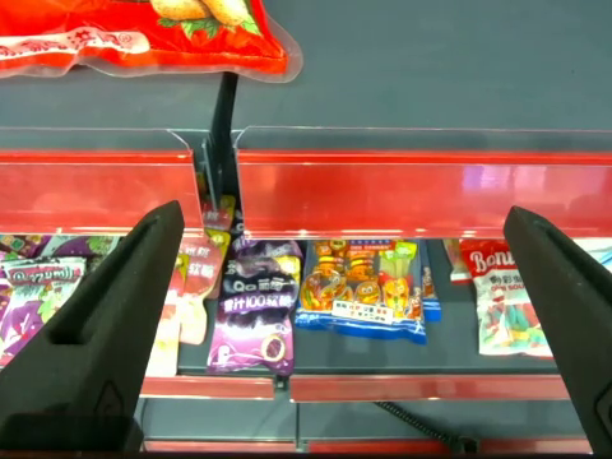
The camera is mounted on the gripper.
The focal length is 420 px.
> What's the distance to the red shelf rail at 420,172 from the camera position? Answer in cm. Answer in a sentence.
The camera is 17.0 cm from the red shelf rail at 420,172.
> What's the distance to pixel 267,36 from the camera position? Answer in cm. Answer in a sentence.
The camera is 19.2 cm from pixel 267,36.
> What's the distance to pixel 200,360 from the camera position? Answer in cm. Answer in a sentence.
The camera is 52.3 cm from pixel 200,360.
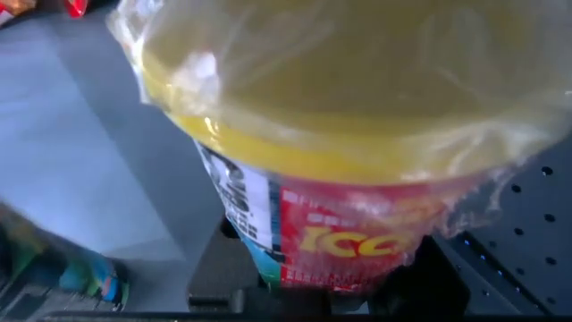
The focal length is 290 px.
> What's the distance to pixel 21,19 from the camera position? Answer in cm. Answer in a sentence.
The camera is 39.5 cm from pixel 21,19.
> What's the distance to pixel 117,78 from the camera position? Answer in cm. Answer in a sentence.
The camera is 36.3 cm from pixel 117,78.
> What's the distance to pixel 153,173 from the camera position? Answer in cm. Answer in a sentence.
The camera is 29.6 cm from pixel 153,173.
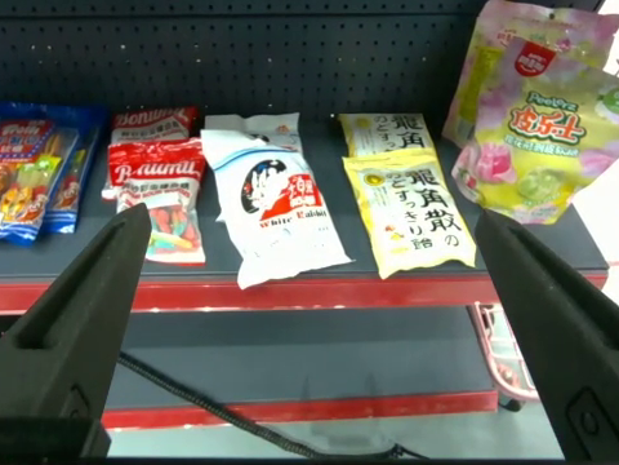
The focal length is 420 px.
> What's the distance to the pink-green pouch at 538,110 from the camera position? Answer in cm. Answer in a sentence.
The camera is 48.8 cm from the pink-green pouch at 538,110.
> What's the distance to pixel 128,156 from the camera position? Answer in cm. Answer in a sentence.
The camera is 54.4 cm from pixel 128,156.
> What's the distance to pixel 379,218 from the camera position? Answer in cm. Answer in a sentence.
The camera is 53.0 cm from pixel 379,218.
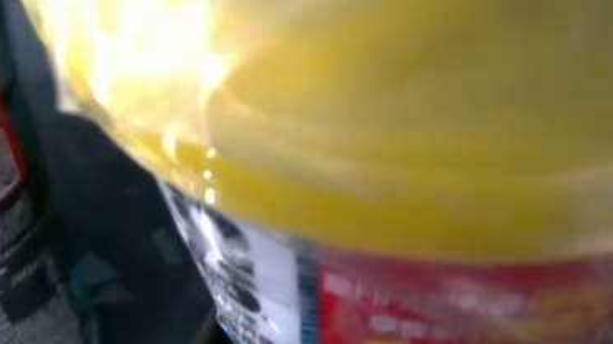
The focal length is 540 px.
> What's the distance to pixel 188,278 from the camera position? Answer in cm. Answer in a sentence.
The camera is 26.9 cm from pixel 188,278.
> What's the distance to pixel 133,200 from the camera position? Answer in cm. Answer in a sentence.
The camera is 29.3 cm from pixel 133,200.
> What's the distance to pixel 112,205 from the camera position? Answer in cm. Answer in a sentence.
The camera is 29.0 cm from pixel 112,205.
